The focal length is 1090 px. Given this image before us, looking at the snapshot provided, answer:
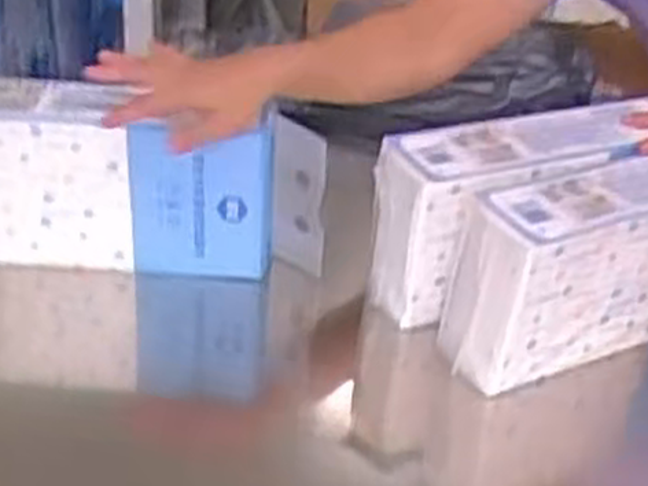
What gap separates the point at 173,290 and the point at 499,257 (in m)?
0.32

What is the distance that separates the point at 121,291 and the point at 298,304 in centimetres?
17.6

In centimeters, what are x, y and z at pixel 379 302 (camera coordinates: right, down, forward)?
(5.2, 5.6, 102.5)

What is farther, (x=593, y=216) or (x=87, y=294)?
(x=87, y=294)

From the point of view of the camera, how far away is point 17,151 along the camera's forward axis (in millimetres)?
936

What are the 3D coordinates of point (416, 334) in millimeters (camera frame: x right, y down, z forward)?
(87, 86, 1025)

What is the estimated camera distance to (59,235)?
0.98m

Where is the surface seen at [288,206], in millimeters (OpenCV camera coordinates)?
(-32, -33, 1007)

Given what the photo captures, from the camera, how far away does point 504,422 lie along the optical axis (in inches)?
38.23

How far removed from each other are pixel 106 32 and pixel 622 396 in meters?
1.05

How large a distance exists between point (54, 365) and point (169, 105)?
301 mm

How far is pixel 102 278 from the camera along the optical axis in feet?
3.33

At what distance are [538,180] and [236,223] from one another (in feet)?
0.90

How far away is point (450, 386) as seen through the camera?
0.96m

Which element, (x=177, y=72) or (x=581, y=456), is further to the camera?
(x=581, y=456)

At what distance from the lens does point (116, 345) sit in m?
1.06

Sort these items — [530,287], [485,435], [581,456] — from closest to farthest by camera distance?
[530,287] → [485,435] → [581,456]

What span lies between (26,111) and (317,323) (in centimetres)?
35.7

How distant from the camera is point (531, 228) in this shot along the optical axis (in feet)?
2.87

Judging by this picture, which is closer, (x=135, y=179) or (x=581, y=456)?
(x=135, y=179)

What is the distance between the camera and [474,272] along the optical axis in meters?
0.91

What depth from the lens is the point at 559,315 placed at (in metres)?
0.93

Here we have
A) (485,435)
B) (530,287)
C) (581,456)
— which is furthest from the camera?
(581,456)
